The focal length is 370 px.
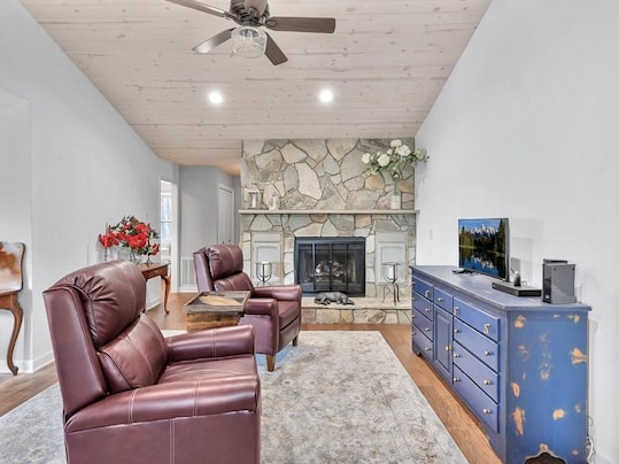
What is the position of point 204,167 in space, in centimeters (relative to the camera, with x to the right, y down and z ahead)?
(-186, -115, 649)

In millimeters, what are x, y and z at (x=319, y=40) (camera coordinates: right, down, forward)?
(92, -1774, 3423)

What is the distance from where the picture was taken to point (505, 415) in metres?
1.92

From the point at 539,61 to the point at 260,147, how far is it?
11.6 ft

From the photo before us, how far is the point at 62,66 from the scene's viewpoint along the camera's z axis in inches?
136

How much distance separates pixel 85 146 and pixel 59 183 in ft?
2.06

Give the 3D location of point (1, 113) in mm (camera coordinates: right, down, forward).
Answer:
(-2542, -981, 2950)

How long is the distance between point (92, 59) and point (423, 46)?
10.6 feet

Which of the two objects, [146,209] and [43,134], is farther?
[146,209]

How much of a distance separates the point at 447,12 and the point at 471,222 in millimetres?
1811

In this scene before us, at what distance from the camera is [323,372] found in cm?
302

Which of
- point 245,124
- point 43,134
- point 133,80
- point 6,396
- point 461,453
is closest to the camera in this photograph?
point 461,453

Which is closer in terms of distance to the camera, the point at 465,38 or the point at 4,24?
the point at 4,24

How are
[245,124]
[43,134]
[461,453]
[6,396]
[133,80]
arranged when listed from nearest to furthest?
1. [461,453]
2. [6,396]
3. [43,134]
4. [133,80]
5. [245,124]

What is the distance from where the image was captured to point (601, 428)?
190cm

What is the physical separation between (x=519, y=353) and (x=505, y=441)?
455mm

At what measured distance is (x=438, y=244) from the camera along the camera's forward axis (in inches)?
169

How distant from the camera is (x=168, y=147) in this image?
5374mm

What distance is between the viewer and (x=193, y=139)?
5.12m

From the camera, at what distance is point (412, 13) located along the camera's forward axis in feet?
10.4

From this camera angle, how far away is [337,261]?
5.19 m

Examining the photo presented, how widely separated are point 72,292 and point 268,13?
1989 mm

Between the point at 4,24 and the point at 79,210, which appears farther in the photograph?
the point at 79,210
